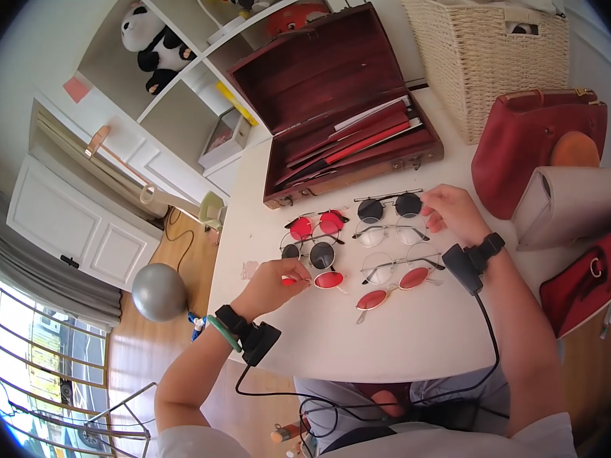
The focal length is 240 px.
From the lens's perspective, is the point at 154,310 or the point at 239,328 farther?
the point at 154,310

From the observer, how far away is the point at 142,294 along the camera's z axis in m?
1.287

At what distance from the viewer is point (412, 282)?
0.314 meters

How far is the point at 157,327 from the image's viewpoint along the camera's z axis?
173.7 cm

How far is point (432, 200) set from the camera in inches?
12.21

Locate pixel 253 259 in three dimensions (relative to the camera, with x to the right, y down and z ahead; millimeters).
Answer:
(-114, 67, 509)

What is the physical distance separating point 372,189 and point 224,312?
328 millimetres

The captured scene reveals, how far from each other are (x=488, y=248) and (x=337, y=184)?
28.3 centimetres

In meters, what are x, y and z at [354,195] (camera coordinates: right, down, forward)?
(0.094, -0.063, 0.437)

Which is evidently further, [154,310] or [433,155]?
[154,310]

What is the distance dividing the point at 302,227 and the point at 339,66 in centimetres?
42.0

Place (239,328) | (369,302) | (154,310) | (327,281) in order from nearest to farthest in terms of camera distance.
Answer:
1. (239,328)
2. (369,302)
3. (327,281)
4. (154,310)

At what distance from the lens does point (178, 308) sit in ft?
4.743

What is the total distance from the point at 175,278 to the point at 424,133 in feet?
5.415

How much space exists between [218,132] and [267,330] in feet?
2.670

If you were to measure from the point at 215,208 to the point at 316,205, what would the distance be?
3.657 ft

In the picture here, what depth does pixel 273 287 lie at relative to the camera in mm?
321

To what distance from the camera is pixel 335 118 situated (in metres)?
0.521

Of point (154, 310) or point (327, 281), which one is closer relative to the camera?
point (327, 281)

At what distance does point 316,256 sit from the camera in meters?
0.430

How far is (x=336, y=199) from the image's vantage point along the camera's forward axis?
459mm

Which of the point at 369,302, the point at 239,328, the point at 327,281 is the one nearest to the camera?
the point at 239,328

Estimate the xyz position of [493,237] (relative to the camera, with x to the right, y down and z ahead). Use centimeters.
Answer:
(24.1, 1.1, 23.2)
